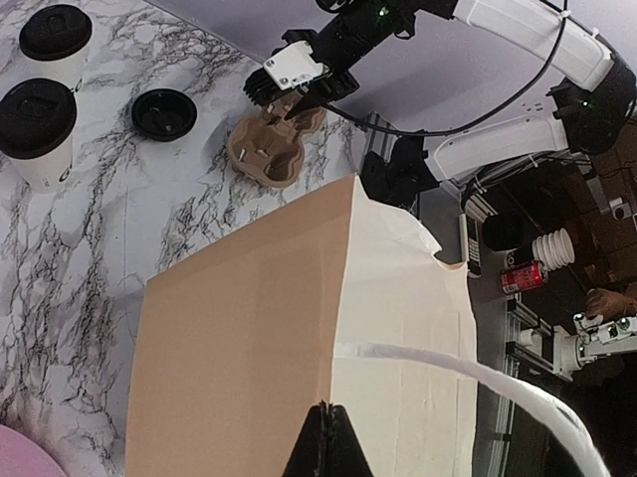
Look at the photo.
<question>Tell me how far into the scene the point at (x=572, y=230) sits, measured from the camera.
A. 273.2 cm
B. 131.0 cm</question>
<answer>A</answer>
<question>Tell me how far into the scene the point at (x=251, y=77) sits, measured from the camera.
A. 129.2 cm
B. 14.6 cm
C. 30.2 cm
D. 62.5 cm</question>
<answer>C</answer>
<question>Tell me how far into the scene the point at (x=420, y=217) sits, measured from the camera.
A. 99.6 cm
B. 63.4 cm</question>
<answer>B</answer>
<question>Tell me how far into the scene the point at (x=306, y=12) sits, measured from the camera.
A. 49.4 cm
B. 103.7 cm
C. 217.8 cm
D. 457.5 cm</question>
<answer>A</answer>
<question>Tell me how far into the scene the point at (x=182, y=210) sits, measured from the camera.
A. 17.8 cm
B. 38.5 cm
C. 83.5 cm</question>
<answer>B</answer>
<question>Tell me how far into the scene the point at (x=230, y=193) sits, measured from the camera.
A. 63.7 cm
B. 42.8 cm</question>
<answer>B</answer>
